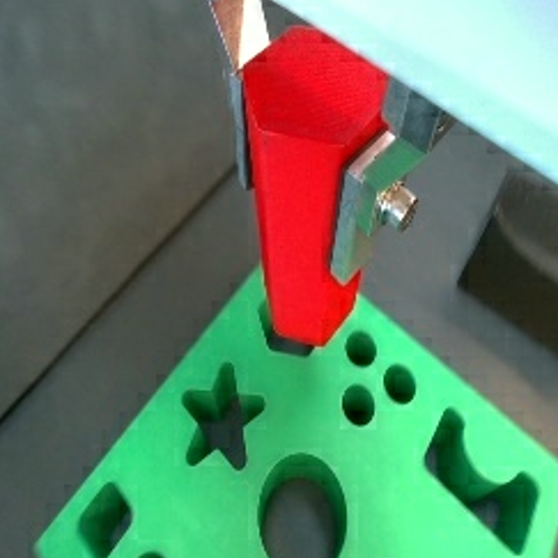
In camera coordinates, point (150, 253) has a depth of 13.9 inches.
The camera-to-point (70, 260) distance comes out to 12.1 inches.
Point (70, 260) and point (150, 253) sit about 2.8 inches from each other.
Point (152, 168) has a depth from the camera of 13.8 inches.
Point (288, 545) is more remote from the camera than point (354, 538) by 1.5 inches.
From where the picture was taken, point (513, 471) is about 8.7 inches away.
